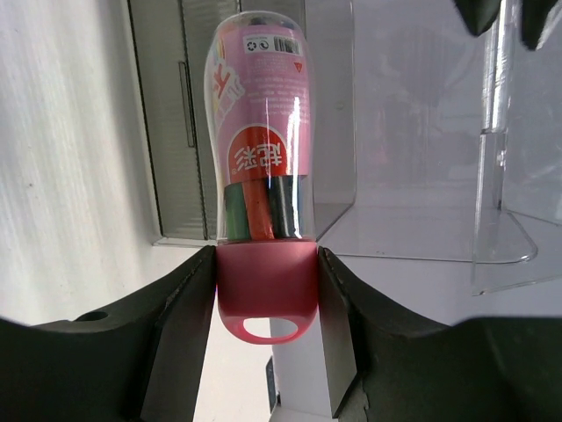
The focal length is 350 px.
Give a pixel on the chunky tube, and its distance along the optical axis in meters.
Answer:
(259, 132), 0.135 meters

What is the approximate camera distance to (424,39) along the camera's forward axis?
1.372 ft

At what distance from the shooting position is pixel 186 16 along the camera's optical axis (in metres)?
0.28

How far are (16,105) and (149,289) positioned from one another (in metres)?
0.20

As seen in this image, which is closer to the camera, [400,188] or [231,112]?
[231,112]

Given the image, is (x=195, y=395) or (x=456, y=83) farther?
(x=456, y=83)

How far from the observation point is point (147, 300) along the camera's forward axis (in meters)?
0.09

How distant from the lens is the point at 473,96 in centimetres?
43.2

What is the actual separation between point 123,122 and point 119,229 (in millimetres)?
92

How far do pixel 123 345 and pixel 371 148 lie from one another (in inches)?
17.52

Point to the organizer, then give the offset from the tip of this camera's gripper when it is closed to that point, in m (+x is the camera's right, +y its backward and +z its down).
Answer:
(421,176), offset (0.199, -0.321, -0.071)

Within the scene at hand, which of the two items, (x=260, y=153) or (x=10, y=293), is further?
(x=10, y=293)

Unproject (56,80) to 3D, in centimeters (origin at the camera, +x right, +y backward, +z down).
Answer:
(-15.7, -23.7, -9.4)

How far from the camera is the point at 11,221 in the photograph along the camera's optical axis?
21.1 cm

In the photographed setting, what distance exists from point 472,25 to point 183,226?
0.875 ft

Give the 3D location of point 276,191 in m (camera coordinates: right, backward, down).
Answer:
(-0.002, -0.137, -0.010)

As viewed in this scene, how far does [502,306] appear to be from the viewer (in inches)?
20.06

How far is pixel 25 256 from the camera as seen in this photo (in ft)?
0.72

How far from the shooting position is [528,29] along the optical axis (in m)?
0.13
